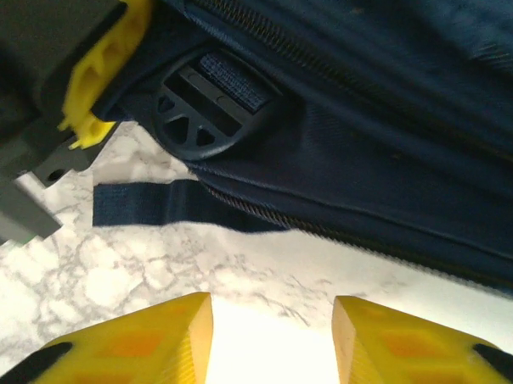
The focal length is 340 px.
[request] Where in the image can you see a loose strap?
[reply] (x=154, y=204)
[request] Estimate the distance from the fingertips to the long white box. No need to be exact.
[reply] not in frame
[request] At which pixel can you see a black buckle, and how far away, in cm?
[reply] (x=208, y=104), 10 cm
